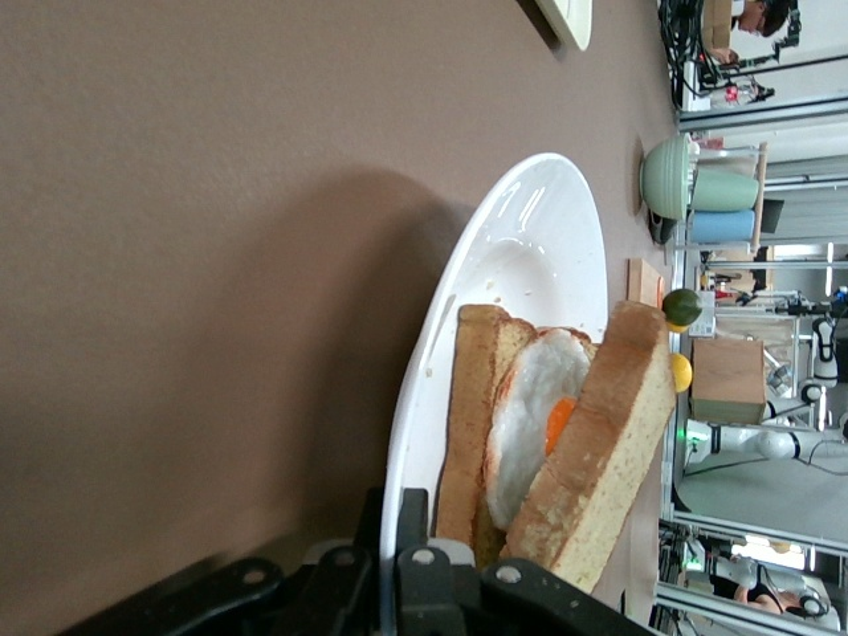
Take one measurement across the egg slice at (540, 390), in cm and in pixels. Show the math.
Real span ≈ 6.8 cm
Opposite edges: (486, 489), (571, 335)
Span in the image = √((571 - 486)² + (489 - 335)²) = 176 px
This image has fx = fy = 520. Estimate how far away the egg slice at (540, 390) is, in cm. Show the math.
Distance from the camera = focal length · real span / span in the image = 520 · 6.8 / 176 = 20.1 cm
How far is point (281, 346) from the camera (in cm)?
13.6
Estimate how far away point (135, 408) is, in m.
0.102
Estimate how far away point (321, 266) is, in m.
0.149
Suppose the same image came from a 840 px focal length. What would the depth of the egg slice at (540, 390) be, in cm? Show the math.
Distance from the camera = focal length · real span / span in the image = 840 · 6.8 / 176 = 32.5 cm
